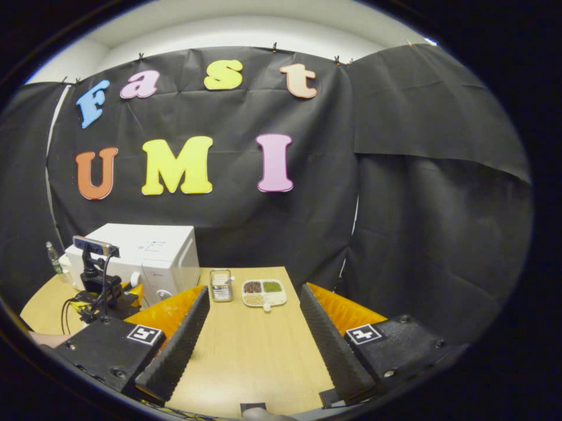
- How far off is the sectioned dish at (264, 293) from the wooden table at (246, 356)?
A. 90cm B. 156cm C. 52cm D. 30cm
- D. 30cm
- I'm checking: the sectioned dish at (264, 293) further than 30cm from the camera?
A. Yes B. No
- A. Yes
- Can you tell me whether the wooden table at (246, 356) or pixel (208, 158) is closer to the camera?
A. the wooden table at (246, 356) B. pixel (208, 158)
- A. the wooden table at (246, 356)
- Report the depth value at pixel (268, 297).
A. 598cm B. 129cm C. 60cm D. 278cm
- C. 60cm
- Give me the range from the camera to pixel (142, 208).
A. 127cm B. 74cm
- B. 74cm
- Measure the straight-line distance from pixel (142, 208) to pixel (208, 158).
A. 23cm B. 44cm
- B. 44cm
